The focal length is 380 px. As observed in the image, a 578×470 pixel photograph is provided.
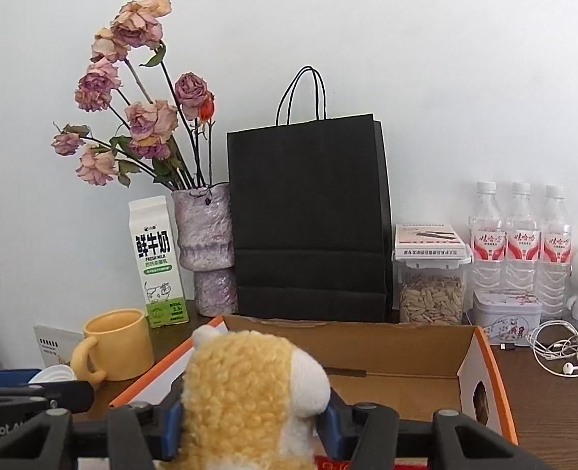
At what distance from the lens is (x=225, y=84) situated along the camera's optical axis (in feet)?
2.320

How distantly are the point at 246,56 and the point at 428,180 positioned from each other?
0.410m

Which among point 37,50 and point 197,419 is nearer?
point 197,419

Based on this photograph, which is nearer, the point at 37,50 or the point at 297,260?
the point at 297,260

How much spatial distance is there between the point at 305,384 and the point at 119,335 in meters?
0.421

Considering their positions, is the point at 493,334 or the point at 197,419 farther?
the point at 493,334

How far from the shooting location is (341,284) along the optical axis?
0.574 m

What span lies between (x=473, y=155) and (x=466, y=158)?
0.57 inches

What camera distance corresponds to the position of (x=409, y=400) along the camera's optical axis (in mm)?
372

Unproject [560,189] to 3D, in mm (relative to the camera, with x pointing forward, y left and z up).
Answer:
(495, -439, 95)

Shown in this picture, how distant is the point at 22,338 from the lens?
1.200 metres

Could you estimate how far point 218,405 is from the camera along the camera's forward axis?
0.097 meters

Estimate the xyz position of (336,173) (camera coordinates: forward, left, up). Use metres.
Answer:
(0.551, -0.070, 0.092)

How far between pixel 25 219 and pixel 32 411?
122.7 cm

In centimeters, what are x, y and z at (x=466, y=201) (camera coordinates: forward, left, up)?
(58.7, -29.8, 6.6)

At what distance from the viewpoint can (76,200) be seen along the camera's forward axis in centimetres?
92.7

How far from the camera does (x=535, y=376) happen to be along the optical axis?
37.9cm

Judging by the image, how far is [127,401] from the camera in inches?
11.44

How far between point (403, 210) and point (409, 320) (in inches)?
7.61

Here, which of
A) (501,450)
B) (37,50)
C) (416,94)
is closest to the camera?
(501,450)

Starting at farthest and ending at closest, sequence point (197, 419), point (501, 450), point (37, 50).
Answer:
1. point (37, 50)
2. point (197, 419)
3. point (501, 450)

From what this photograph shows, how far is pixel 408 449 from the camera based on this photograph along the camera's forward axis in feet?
0.269

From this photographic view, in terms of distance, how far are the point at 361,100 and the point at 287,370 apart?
0.601 m
